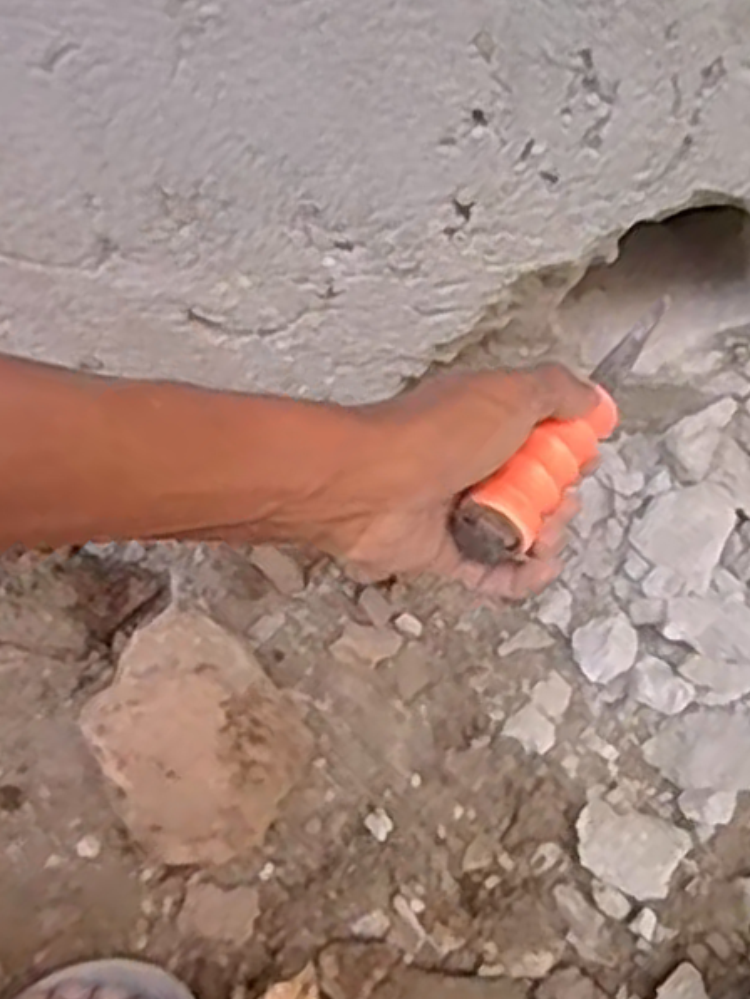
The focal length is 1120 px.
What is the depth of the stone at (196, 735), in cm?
57.2
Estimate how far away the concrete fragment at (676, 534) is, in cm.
64.1
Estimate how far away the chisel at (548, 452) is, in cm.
50.1
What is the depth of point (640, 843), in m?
0.545
